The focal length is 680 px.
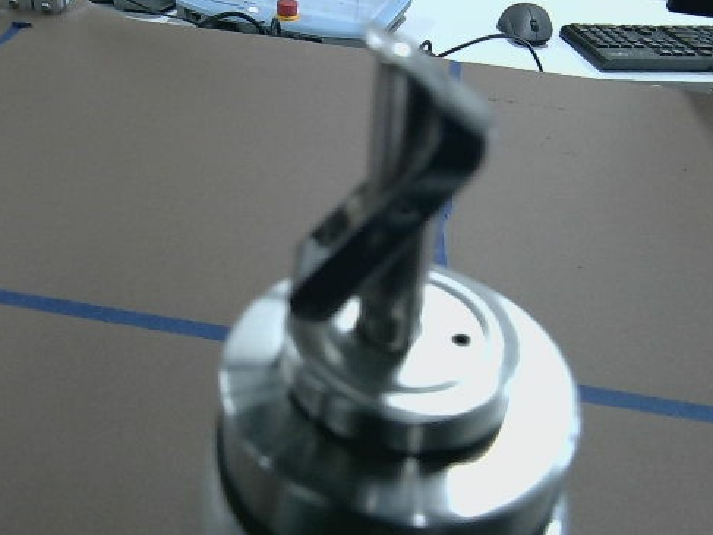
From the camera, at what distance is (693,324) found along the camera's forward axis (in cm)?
37.5

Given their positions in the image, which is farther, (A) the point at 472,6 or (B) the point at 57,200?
(A) the point at 472,6

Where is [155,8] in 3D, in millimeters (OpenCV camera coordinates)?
(-286, -369, 951)

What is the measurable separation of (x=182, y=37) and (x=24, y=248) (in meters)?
0.333

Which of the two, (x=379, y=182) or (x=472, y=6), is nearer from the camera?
(x=379, y=182)

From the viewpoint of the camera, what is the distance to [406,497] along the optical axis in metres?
0.085

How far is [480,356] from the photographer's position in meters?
0.096

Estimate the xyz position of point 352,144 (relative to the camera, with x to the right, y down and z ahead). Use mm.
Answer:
(-3, -91, 499)

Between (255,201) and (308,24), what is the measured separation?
53.9cm

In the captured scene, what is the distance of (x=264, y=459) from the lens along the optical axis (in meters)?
0.089

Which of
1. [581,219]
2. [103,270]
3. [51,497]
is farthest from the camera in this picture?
[581,219]

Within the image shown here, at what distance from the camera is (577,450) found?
0.982 feet

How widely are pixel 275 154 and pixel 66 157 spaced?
14.1 centimetres

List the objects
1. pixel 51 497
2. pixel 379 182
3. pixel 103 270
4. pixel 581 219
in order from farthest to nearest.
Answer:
pixel 581 219
pixel 103 270
pixel 51 497
pixel 379 182

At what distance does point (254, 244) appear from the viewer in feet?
1.290

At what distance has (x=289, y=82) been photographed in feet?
1.876

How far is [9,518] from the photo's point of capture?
0.247 metres

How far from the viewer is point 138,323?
33.3 centimetres

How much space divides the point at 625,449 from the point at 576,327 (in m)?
0.077

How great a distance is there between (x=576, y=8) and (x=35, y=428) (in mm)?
1125

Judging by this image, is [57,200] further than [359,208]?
Yes

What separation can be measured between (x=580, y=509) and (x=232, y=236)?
23.3 cm

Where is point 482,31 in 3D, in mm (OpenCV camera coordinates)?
(187, -352, 1019)
